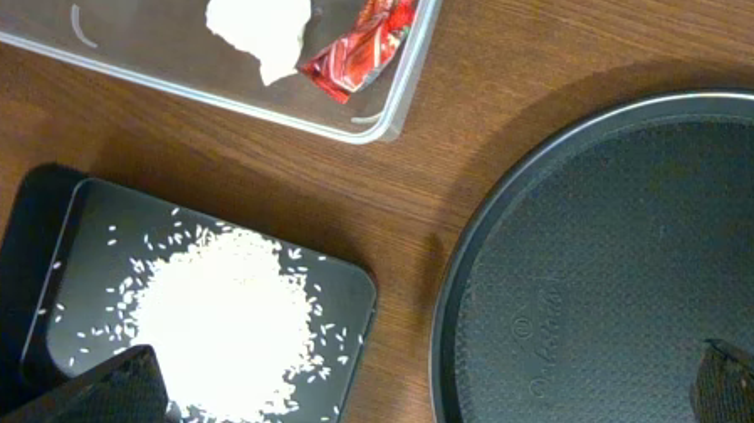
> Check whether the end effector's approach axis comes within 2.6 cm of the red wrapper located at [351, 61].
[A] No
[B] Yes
A
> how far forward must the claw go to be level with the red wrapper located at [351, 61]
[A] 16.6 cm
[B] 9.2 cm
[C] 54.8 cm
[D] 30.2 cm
D
